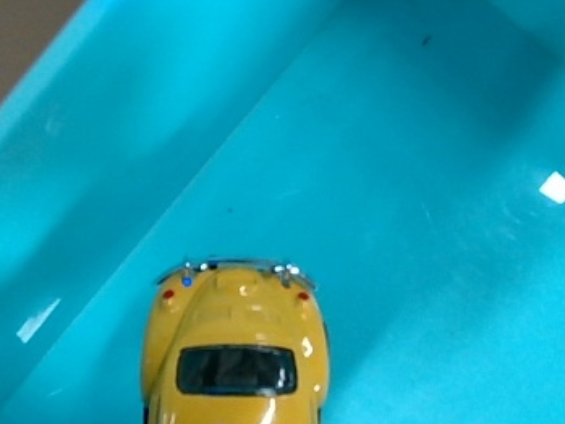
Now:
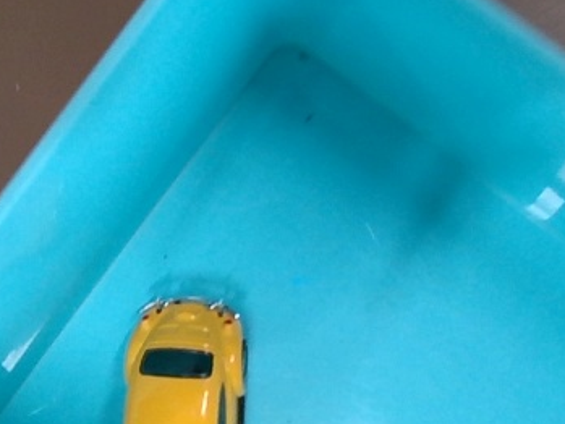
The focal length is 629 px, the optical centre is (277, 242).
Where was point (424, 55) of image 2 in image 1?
out of view
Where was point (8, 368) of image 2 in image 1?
[23, 339]
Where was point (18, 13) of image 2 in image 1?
out of view
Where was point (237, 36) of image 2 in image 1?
out of view
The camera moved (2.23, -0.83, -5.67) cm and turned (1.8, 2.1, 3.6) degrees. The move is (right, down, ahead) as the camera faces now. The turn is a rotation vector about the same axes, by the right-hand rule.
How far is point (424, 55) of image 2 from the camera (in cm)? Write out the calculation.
Same point in image 1: out of view, so can't triangulate
Estimated depth ≈ 20.7 cm
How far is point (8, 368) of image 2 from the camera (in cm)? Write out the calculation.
Same point in image 1: (23, 339)
Lens distortion: small
Without the rotation = (23, 339) rotated by (-1.8, -2.1, -3.6) degrees = (2, 378)
Disparity in y = 378 - 368 = 10 px
Pixels from centre = 378 - 242 = 136 px
Depth = (focal length · move down - pixels from centre · move ahead) / disparity = (629 · (-0.83) - 136 · (-5.67)) / 10 = (-522.07 - (-771.12)) / 10 = 249.05 / 10 = 24.9 cm
